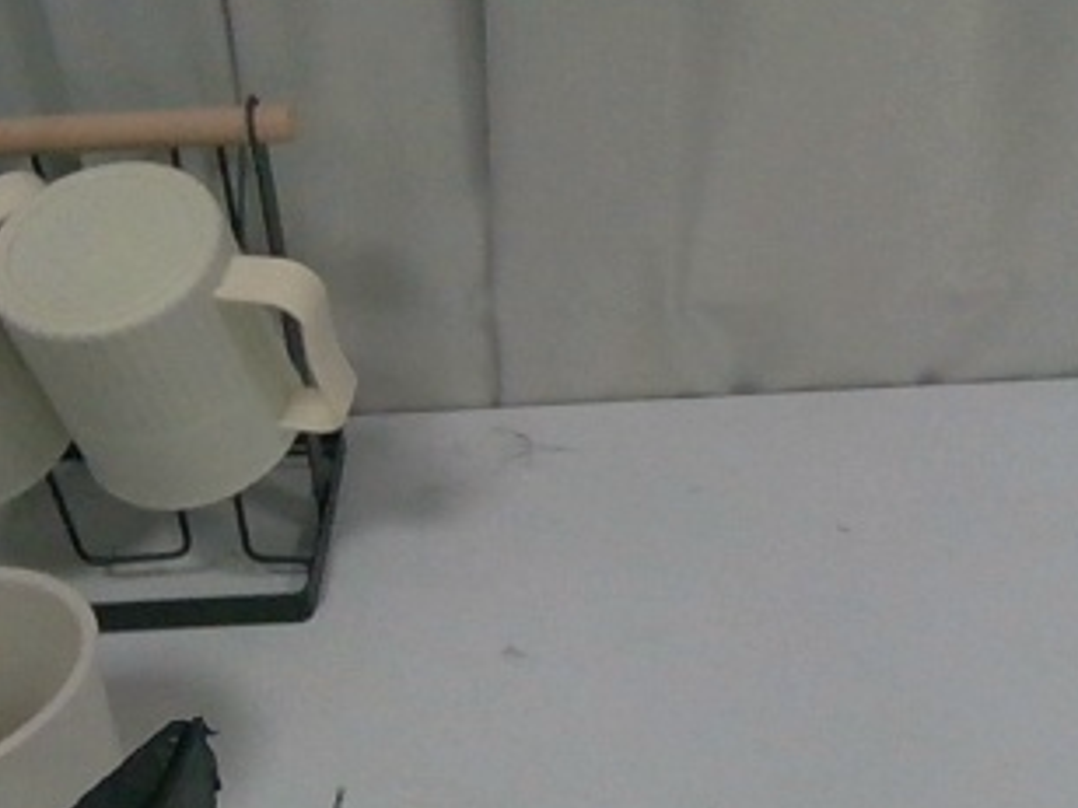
For the cup @ [127, 295], the width is 8.5 cm.
The cup @ [127, 295] sits 42.0 cm from the camera.
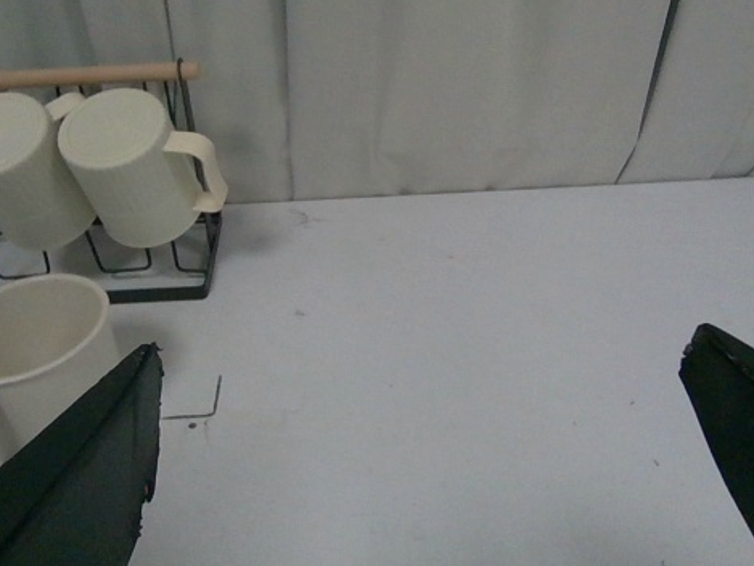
The small white mug @ [31, 344] sits 41.8 cm from the camera.
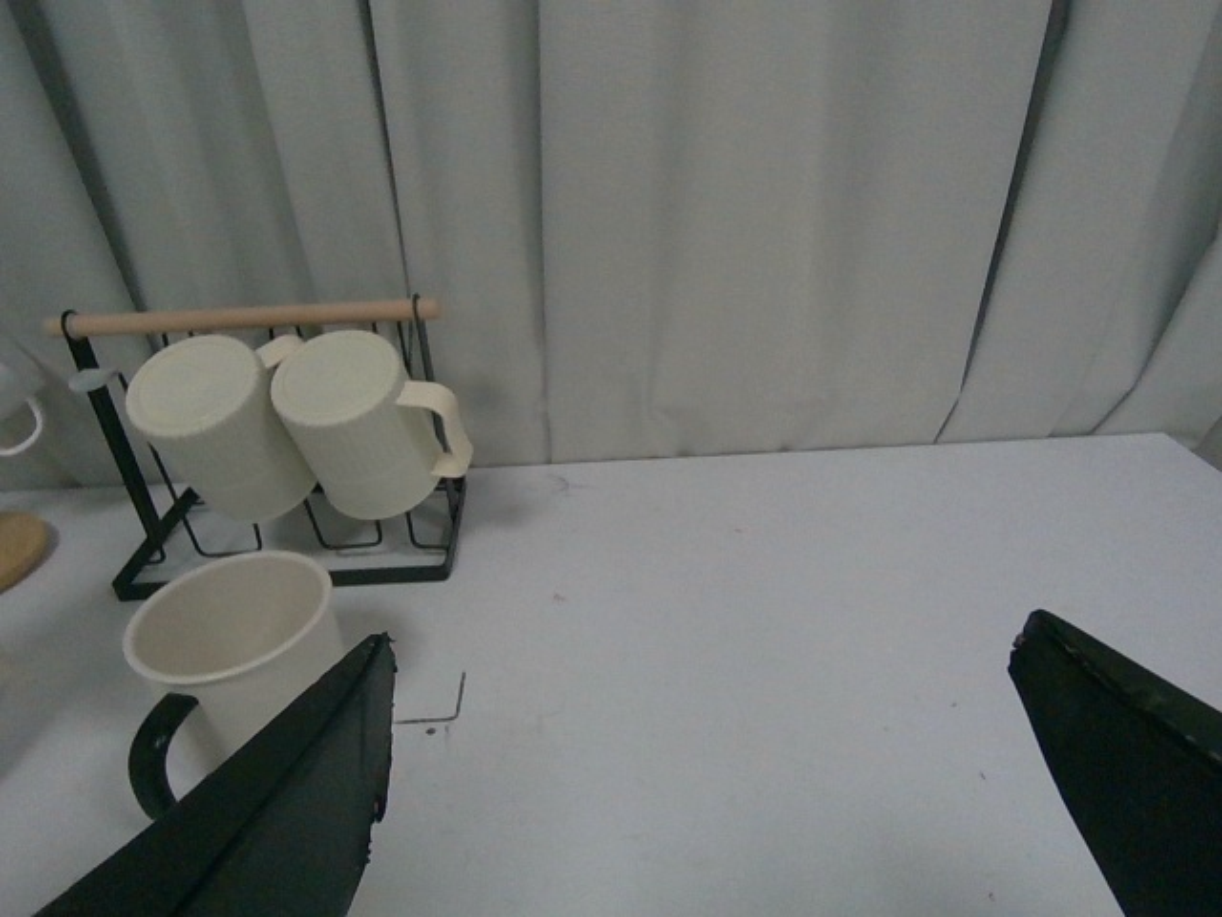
The cup @ [358, 419] sits 41.9 cm from the camera.
